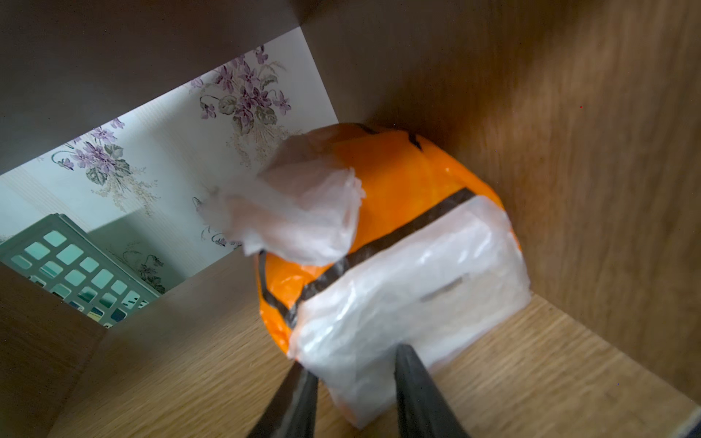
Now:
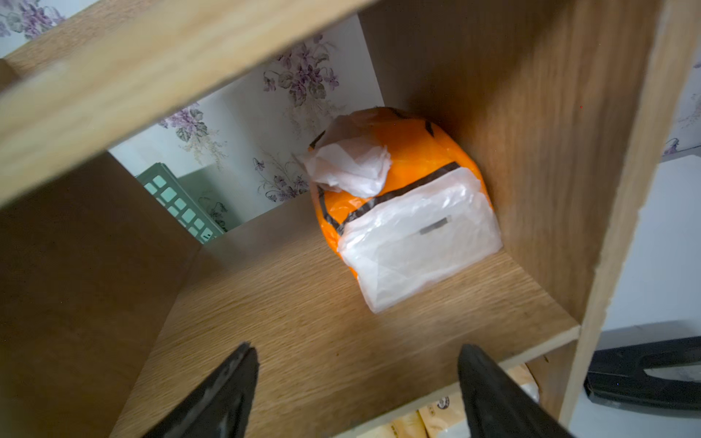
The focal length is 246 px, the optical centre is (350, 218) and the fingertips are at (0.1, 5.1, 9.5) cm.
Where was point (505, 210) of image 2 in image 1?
[541, 238]
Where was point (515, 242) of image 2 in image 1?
[557, 281]
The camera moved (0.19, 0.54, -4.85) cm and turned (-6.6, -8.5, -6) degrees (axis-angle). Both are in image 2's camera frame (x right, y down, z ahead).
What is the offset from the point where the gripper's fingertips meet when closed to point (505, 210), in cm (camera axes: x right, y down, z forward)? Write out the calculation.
Same point in image 1: (541, 238)
Lens distortion: small
Corrected for the turn = (541, 238) rotated by (6.6, 8.5, 6) degrees = (603, 235)
Disparity in x = 603 - 505 = 98 px
Pixels from centre = 603 - 350 = 253 px
Depth = (focal length * move right - pixels from centre * move ahead) / disparity = (246 * 0.19 - 253 * (-4.85)) / 98 = (46.74 - (-1227.05)) / 98 = 1273.79 / 98 = 13.0 cm
Right of the camera = (x - centre x) * depth / focal length = (505 - 350) * 13.0 / 246 = 8.2 cm
Down from the camera = (y - centre y) * depth / focal length = (210 - 218) * 13.0 / 246 = -0.4 cm
From the fingertips = (right, down, depth) - fingertips = (8.2, -0.4, 13.0) - (0.1, 5.1, 9.5) = (8.1, -5.5, 3.5) cm
Would closing now pinch that exact spot? no
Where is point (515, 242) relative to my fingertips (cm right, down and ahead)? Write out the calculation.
Same point in image 1: (557, 281)
Lens distortion: small
Corrected for the turn = (557, 281) rotated by (6.6, 8.5, 6) degrees = (613, 284)
Disparity in x = 613 - 515 = 98 px
Pixels from centre = 613 - 350 = 263 px
Depth = (focal length * move right - pixels from centre * move ahead) / disparity = (246 * 0.19 - 263 * (-4.85)) / 98 = (46.74 - (-1275.55)) / 98 = 1322.29 / 98 = 13.5 cm
Right of the camera = (x - centre x) * depth / focal length = (515 - 350) * 13.5 / 246 = 9.1 cm
Down from the camera = (y - centre y) * depth / focal length = (242 - 218) * 13.5 / 246 = 1.3 cm
From the fingertips = (right, down, depth) - fingertips = (9.1, 1.3, 13.5) - (0.1, 5.1, 9.5) = (9.0, -3.8, 4.0) cm
Would closing now pinch that exact spot? no
